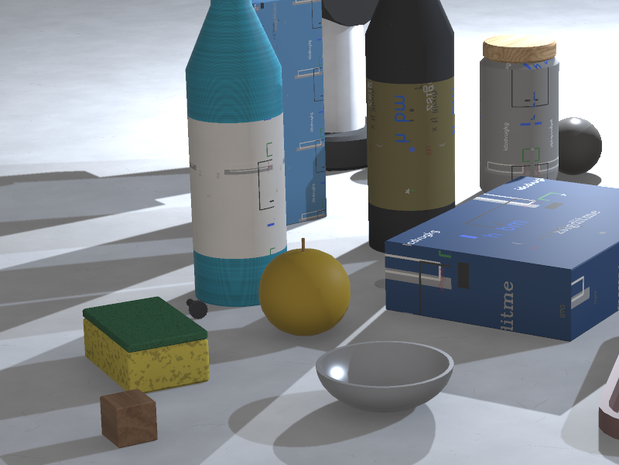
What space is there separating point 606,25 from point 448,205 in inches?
43.09

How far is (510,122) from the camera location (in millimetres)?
1869

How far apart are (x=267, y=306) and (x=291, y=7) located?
371 millimetres

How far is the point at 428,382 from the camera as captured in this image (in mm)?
1353

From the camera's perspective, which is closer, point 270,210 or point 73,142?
point 270,210

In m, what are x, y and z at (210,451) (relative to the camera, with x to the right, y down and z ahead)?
(-0.065, 0.143, 1.318)

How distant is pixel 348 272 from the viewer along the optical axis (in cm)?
169.1

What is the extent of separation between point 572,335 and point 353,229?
0.36 m

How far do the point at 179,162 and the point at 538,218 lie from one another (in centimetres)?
55.4

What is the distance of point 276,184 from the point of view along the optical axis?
1599 mm

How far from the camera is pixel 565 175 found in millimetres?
1982

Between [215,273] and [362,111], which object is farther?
[362,111]

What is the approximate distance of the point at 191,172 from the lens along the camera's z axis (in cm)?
160.5

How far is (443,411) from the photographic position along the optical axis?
4.518 feet

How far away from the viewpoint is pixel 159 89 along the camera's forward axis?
2.43 m

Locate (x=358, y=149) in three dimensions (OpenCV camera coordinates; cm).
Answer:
(4.9, -8.2, 201.9)

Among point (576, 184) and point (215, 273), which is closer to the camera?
point (215, 273)
